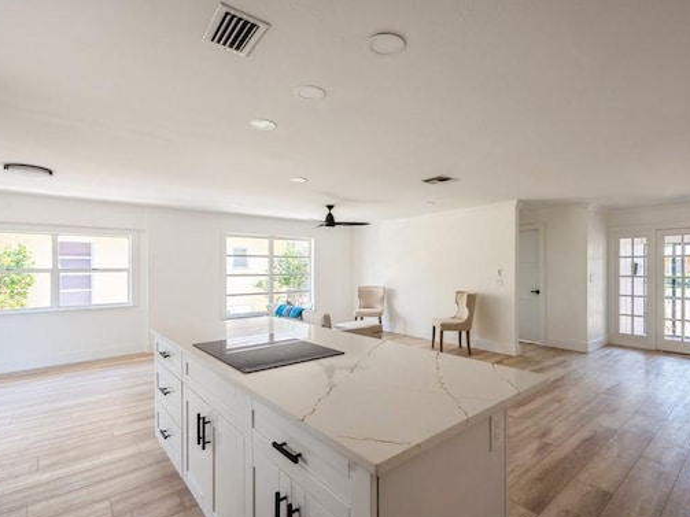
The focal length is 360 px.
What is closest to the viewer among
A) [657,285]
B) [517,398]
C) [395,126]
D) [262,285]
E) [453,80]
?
[517,398]

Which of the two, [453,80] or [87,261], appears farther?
[87,261]

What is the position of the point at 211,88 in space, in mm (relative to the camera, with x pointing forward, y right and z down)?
(2053, -701, -911)

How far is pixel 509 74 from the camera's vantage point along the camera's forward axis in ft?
5.81

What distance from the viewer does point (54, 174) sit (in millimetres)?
4055

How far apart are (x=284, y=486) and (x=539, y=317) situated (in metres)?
5.93

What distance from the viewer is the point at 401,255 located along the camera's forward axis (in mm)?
7201

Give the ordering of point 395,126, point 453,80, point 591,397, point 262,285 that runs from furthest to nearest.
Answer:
point 262,285 > point 591,397 > point 395,126 > point 453,80

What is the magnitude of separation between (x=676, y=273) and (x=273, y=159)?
243 inches

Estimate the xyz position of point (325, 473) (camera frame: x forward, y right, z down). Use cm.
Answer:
(108, -5, 65)

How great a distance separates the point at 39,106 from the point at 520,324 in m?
6.73

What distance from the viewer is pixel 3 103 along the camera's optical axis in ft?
7.69

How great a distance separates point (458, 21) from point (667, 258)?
6.10 metres

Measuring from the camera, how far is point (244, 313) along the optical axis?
7052mm

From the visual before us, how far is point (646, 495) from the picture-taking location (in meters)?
1.97

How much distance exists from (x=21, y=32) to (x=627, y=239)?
730 cm

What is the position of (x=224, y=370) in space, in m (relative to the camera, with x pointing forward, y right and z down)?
(1.70, -0.54, 0.52)

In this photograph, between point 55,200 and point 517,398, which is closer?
point 517,398

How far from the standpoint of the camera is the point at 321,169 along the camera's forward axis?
3.59 metres

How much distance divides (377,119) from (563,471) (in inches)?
104

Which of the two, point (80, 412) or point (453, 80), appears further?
point (80, 412)

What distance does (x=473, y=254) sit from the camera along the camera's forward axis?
5828 mm

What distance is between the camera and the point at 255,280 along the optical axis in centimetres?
723
